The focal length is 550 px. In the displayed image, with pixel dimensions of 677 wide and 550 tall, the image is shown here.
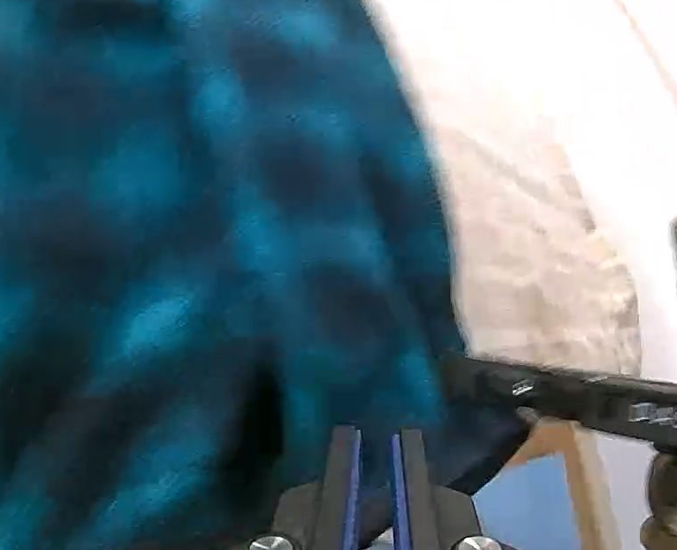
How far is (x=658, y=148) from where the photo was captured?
1088 millimetres

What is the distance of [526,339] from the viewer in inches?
13.12

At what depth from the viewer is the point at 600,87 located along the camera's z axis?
3.927 ft

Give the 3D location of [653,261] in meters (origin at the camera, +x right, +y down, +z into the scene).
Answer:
(0.707, -0.041, 1.094)

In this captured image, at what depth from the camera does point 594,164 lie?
121.3cm

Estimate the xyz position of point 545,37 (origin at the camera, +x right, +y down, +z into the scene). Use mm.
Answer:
(544, -649, 1307)

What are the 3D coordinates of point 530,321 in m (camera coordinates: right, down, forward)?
(0.127, 0.030, 0.346)

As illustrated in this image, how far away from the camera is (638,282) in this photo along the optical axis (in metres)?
1.121

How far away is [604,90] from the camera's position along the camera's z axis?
118.9 centimetres

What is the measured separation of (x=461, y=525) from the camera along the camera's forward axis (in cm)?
8.6

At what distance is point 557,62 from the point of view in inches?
50.63

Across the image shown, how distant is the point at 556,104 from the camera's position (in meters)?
1.290
